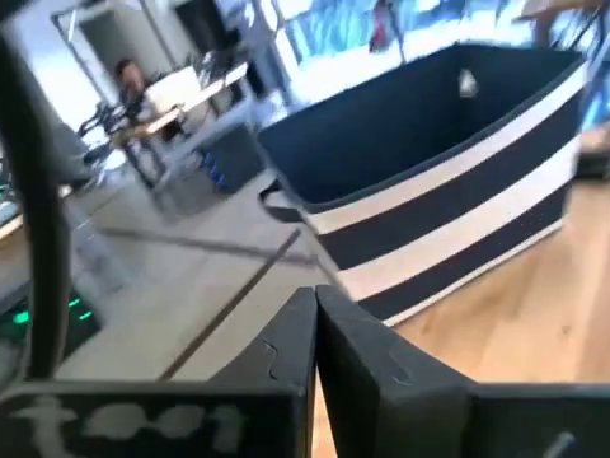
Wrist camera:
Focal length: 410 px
[INFO] depth at pixel (237,43): 4.57 m
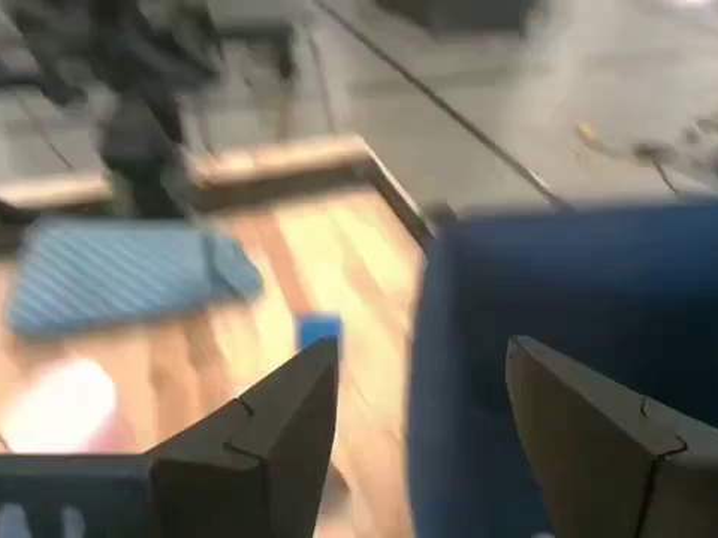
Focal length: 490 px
[INFO] depth at pixel (283,218): 0.79 m
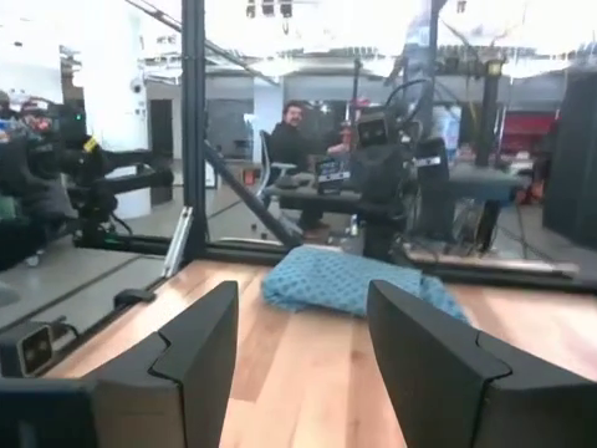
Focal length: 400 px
[INFO] depth at pixel (440,290): 0.59 m
